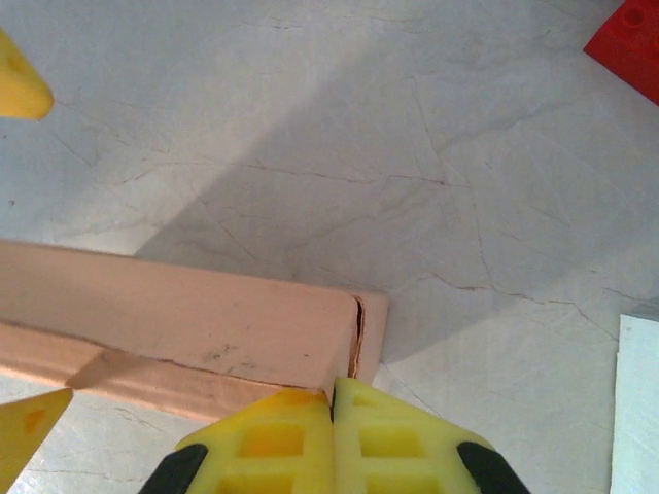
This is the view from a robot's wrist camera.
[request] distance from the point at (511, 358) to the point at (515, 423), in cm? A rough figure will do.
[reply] The Euclidean distance from the point at (511, 358) to the point at (515, 423) measures 3 cm.
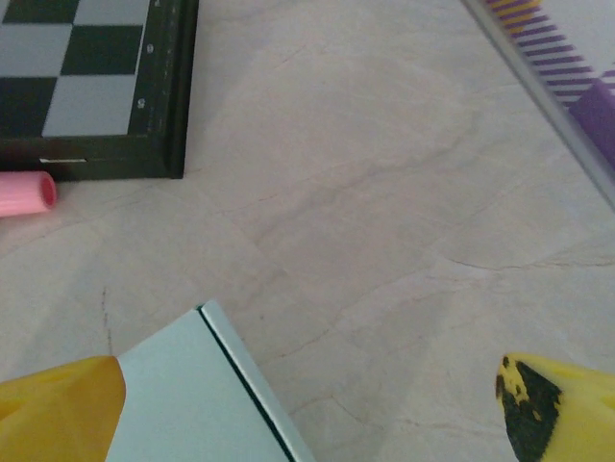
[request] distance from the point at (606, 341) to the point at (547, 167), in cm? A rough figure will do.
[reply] The Euclidean distance from the point at (606, 341) to the point at (547, 167) measures 11 cm.
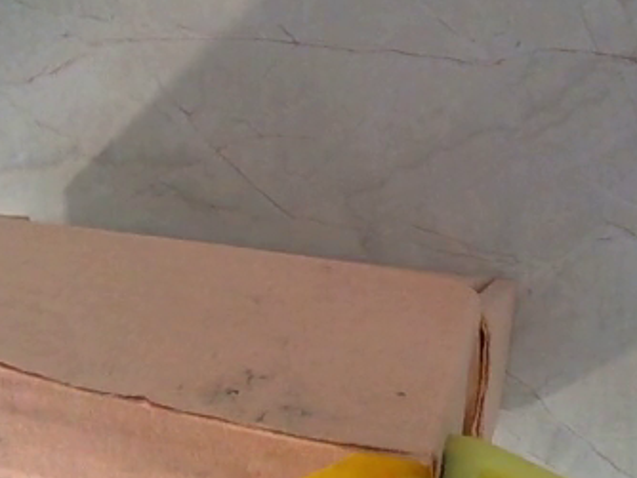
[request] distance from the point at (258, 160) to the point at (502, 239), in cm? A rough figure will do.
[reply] The Euclidean distance from the point at (258, 160) to the point at (502, 239) measures 8 cm.
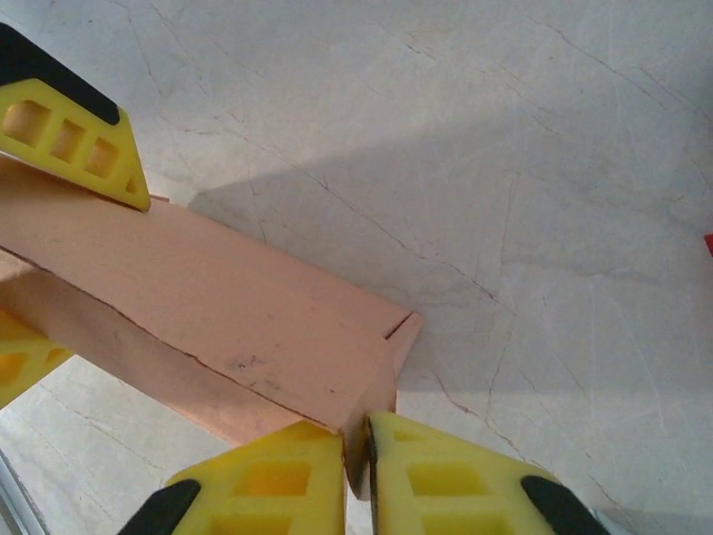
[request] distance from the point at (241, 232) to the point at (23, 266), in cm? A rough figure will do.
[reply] The Euclidean distance from the point at (241, 232) to the point at (23, 266) measures 13 cm.
